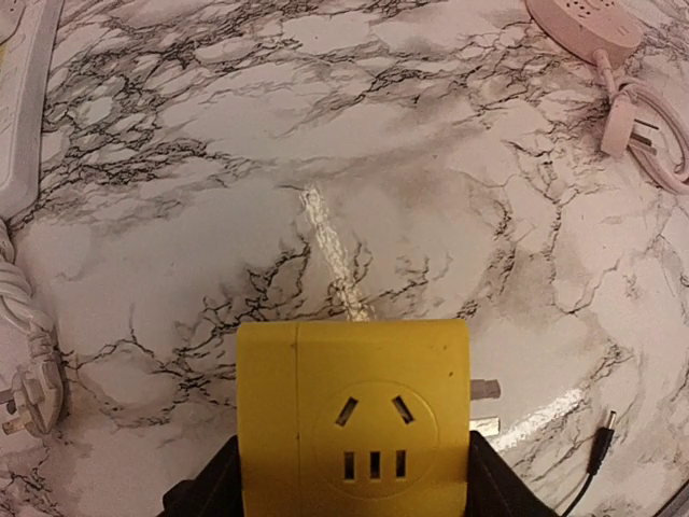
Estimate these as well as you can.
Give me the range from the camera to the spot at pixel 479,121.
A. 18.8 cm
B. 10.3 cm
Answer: A
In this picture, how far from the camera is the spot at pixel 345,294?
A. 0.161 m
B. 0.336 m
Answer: A
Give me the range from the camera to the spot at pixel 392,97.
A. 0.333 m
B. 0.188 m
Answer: B
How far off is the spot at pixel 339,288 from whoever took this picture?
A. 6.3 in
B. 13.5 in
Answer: A
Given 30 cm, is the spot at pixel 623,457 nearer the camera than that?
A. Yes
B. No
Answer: A
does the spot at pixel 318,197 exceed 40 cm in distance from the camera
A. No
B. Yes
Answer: A
